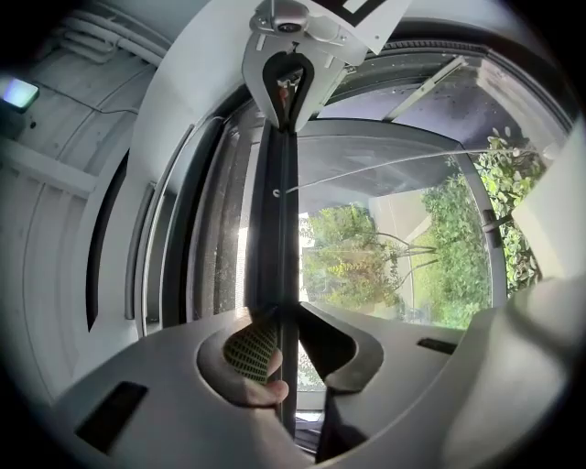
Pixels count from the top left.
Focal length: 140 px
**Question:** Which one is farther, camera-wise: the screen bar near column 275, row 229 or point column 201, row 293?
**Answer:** point column 201, row 293

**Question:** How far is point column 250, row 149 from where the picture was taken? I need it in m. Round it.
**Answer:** 0.36

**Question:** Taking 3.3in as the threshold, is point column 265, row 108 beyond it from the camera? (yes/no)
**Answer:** Yes.

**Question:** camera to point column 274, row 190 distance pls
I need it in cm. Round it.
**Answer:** 13

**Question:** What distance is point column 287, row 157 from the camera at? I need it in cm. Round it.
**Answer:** 14

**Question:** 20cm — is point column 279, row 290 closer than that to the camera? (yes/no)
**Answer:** Yes.

